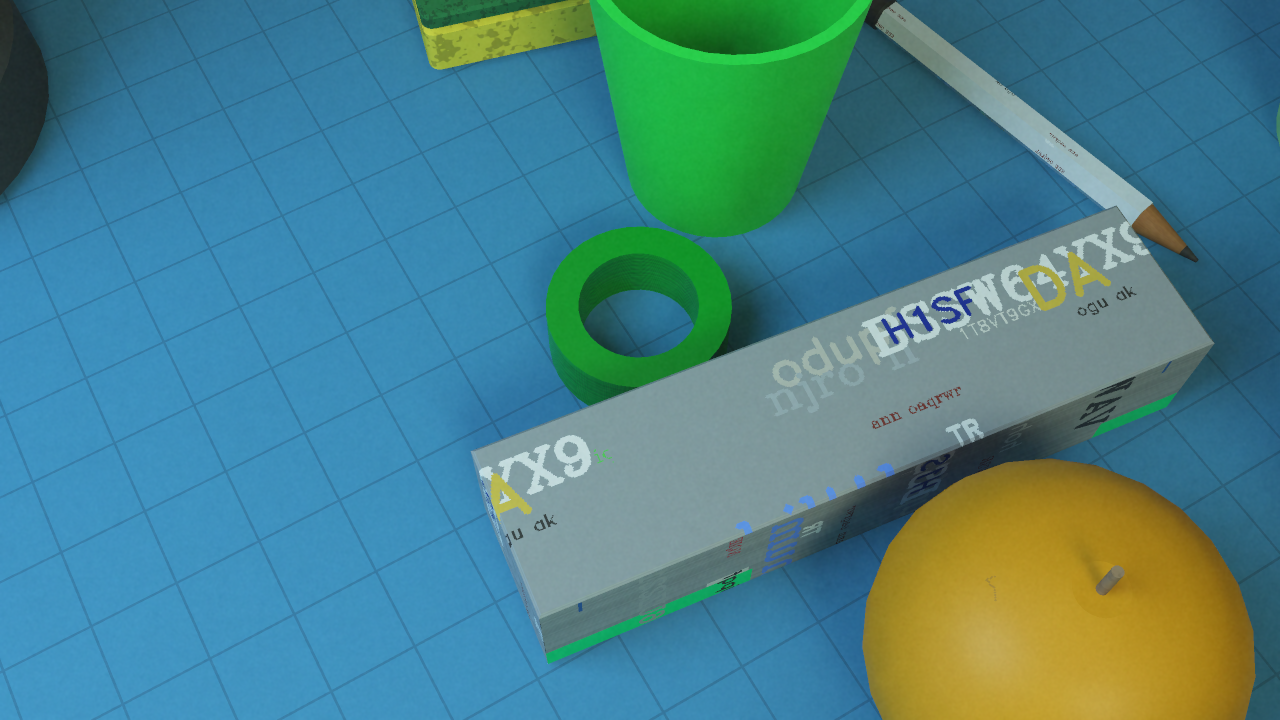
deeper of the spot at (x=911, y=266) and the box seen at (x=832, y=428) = The spot at (x=911, y=266)
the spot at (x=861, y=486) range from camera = 33 centimeters
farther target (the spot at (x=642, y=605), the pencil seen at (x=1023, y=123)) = The pencil seen at (x=1023, y=123)
